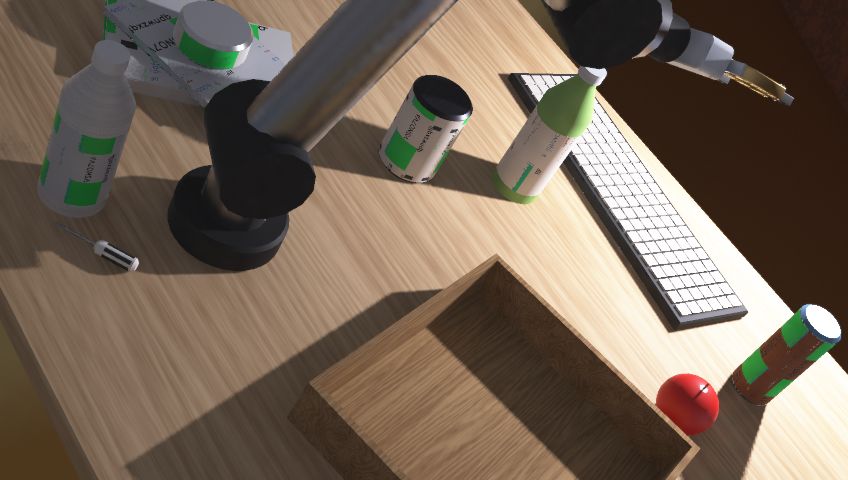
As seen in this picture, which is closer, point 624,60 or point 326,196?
point 624,60

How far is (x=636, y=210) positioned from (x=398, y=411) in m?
0.510

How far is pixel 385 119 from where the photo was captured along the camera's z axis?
1302 mm

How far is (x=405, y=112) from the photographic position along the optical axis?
1.192 meters

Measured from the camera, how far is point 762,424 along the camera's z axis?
122.1cm

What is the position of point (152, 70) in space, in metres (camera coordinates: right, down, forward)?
(-0.296, -0.184, 1.155)

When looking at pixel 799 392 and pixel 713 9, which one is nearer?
pixel 799 392

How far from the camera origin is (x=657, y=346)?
1234 millimetres

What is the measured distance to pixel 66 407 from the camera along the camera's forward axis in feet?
2.851

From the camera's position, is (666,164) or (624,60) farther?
(666,164)

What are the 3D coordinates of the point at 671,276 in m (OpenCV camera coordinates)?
(0.305, 0.045, 1.309)

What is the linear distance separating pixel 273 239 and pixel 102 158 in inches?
7.14

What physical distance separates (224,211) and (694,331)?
1.967 ft

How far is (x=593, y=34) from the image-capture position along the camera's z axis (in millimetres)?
934

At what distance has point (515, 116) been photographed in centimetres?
142.5

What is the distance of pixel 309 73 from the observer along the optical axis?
3.012 ft

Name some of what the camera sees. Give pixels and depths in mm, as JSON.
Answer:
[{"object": "screwdriver", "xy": [109, 252], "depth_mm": 974}, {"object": "can", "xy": [213, 35], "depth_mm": 1166}]

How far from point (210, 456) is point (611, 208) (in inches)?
25.94
